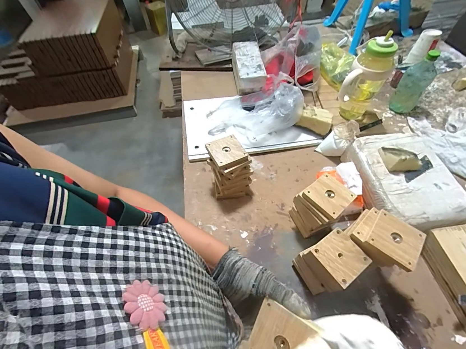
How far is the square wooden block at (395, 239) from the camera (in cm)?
40.1
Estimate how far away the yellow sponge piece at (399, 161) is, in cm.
55.2
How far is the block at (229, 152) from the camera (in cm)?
54.6
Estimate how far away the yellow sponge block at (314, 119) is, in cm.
72.7
